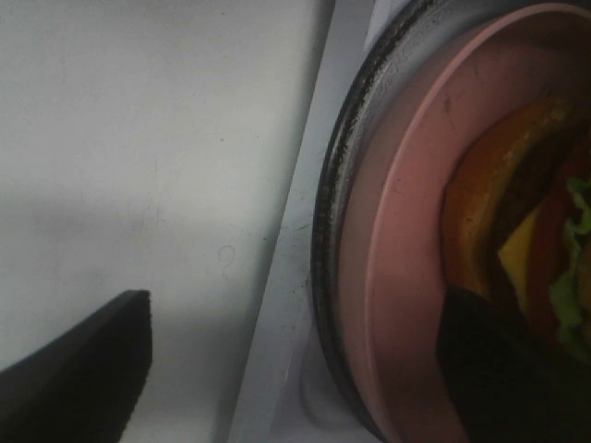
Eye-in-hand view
How much do I need to move up or down, in my own frame, to center the gripper on the burger located at (526, 240)?
Answer:
3 millimeters up
am I lined up on the turntable located at (328, 250) to within 30 millimeters
Answer:
Yes
If the gripper were to line up with the pink plate located at (388, 278), would it shift left or right?
Answer:
Right
is the burger located at (526, 240) left of the jaws
Answer:
No
Along the gripper's pointing direction, how far is the fingertip plane from the burger located at (526, 240)?
Answer:
42 millimeters
